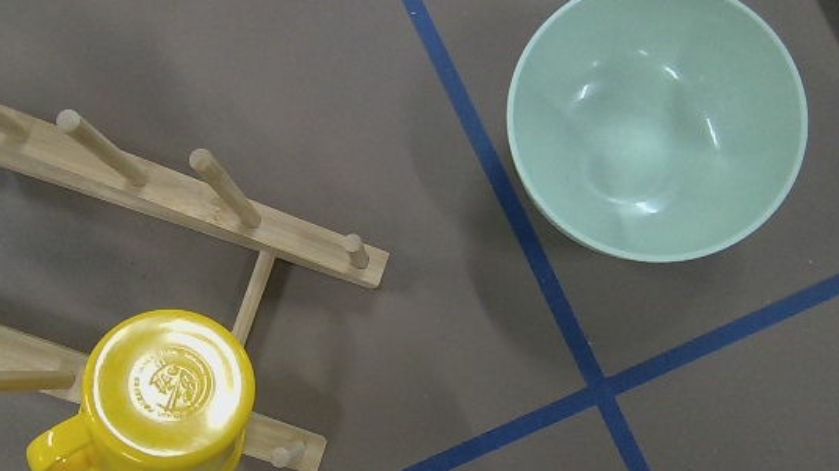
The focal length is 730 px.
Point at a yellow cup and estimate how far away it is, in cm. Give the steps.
Location: (157, 431)
Endpoints: (83, 388), (243, 434)
Apparent size = sqrt((243 - 83)^2 + (434 - 388)^2) = 166 px
Real size: about 6.3 cm
Depth = focal length * real size / apparent size = 730 * 6.3 / 166 = 27.7 cm
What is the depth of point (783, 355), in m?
0.372
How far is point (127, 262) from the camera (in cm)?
39.8
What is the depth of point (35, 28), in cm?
41.8
